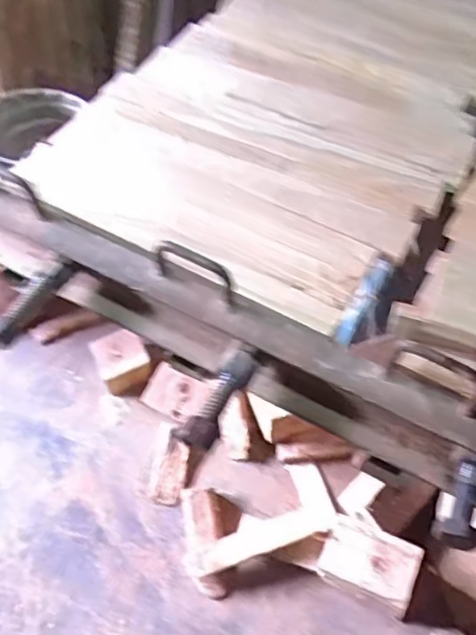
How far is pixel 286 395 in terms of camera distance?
0.814 meters

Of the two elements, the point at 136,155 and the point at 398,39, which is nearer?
the point at 136,155

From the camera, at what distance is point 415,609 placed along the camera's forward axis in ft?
4.085

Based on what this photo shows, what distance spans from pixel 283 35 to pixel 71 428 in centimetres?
102.7

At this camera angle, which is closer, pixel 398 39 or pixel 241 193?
pixel 241 193

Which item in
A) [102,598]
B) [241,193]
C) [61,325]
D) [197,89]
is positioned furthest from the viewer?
[61,325]

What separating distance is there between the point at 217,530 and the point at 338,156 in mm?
838

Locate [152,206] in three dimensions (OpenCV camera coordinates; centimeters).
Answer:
(-13.0, -17.0, 91.5)

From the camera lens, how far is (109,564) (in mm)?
1326

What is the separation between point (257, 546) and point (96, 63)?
55.50 inches

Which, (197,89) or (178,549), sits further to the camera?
(178,549)

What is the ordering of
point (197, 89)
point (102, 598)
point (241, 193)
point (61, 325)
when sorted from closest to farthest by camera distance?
1. point (241, 193)
2. point (197, 89)
3. point (102, 598)
4. point (61, 325)

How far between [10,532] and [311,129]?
3.533 ft

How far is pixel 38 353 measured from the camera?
5.289 ft

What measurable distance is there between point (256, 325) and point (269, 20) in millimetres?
710

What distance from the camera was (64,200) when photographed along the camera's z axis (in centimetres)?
95.8

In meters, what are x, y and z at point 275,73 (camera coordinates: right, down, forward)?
(0.068, -0.440, 1.066)

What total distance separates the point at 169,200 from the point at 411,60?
55.7 centimetres

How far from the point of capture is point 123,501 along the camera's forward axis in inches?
55.10

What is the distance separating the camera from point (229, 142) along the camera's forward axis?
0.994 m

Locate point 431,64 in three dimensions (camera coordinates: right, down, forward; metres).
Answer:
(0.357, -0.468, 1.083)

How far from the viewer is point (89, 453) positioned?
1.458m

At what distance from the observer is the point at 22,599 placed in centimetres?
129.3
